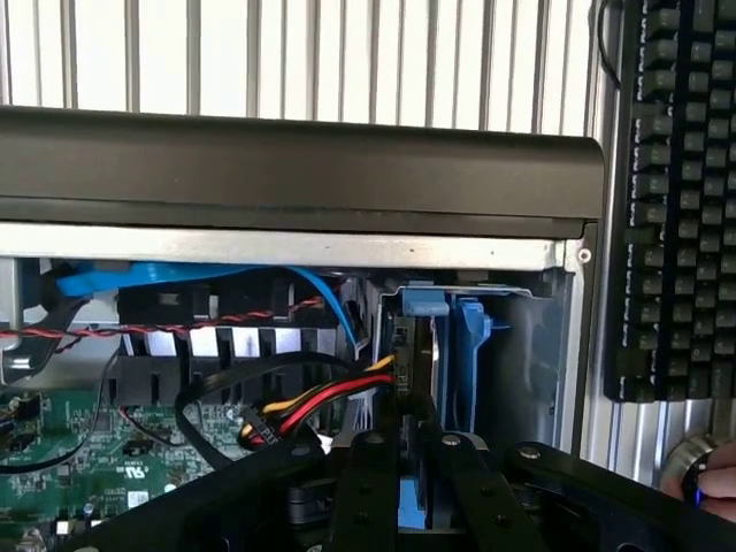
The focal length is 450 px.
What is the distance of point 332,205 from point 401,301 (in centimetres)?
4.9

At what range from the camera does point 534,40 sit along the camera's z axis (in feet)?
1.05

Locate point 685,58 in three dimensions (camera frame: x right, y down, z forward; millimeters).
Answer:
(209, -146, 294)

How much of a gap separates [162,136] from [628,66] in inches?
12.46

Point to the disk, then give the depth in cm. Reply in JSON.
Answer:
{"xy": [423, 360], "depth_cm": 17.6}

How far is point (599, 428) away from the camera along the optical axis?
0.35 metres

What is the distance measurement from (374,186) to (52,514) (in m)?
0.33

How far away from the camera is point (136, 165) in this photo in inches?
5.60

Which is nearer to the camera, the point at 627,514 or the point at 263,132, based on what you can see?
the point at 627,514

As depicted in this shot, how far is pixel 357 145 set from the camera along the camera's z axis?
15.0 cm

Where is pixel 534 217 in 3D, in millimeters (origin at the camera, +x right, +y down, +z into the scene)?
(58, -22, 156)

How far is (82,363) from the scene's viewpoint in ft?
1.00

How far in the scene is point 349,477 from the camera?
0.09m

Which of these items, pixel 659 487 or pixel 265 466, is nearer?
pixel 265 466

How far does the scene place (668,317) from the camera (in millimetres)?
311

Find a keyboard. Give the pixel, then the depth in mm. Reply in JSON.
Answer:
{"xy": [673, 196], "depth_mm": 306}

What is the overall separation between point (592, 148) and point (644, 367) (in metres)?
0.23

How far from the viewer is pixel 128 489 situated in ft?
1.00

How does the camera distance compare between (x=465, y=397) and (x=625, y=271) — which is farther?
(x=625, y=271)
